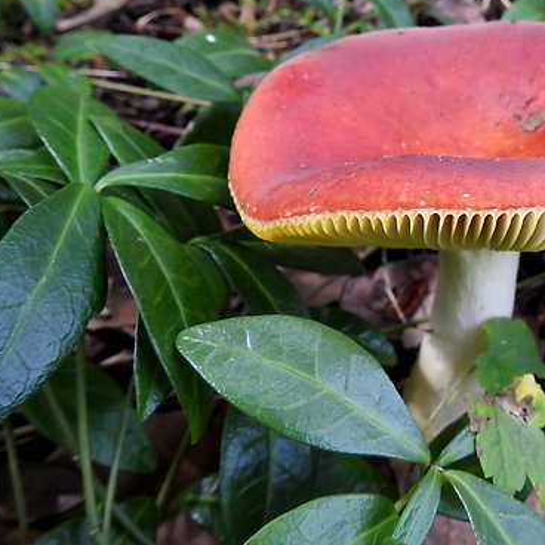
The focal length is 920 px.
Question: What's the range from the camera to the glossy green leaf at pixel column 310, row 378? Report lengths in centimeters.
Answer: 12.6 cm

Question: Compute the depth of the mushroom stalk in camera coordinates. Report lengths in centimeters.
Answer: 17.4 cm

